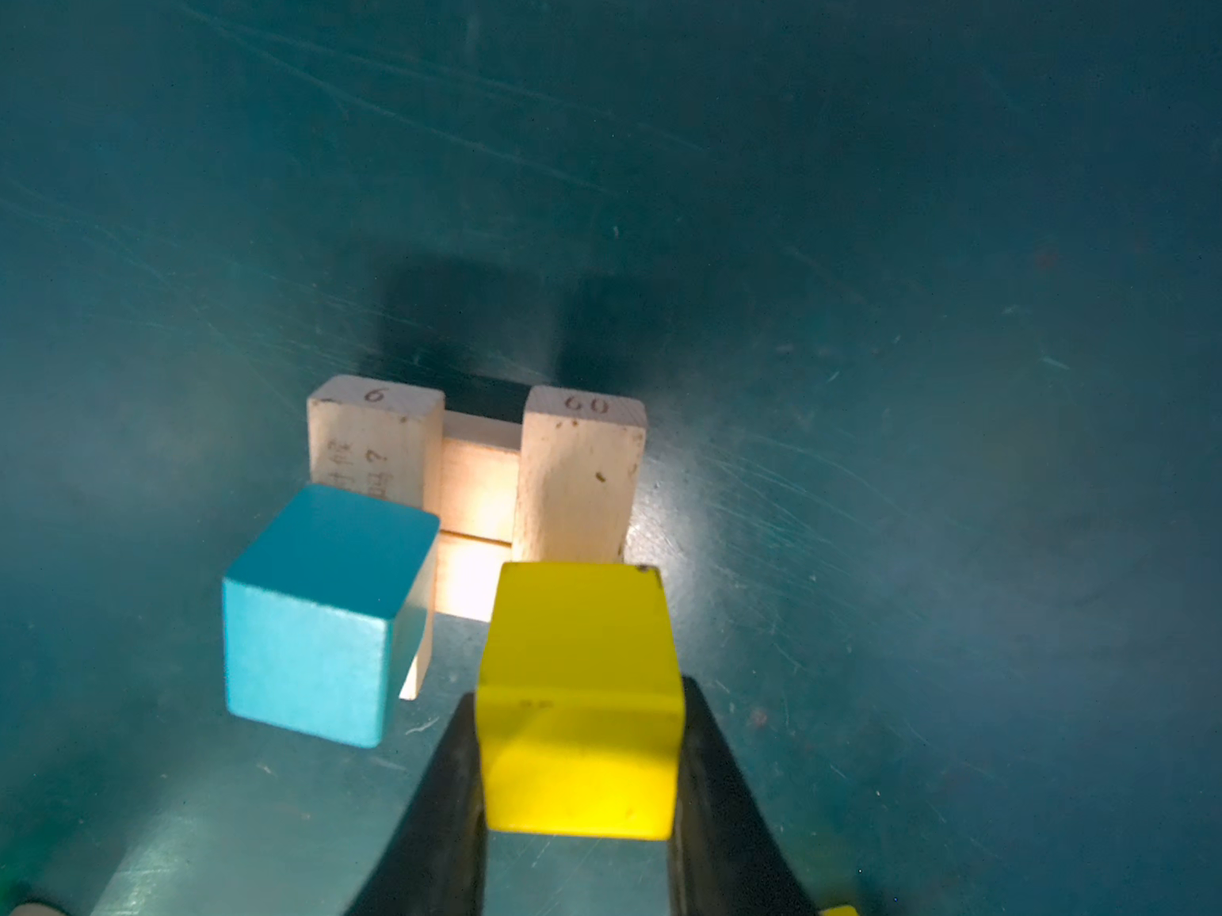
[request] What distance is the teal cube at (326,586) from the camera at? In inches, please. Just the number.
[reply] 3.6
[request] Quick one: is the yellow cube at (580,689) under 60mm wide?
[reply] yes
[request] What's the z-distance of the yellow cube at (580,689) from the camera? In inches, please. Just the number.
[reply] 2.9
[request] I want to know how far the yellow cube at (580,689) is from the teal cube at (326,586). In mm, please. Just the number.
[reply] 47
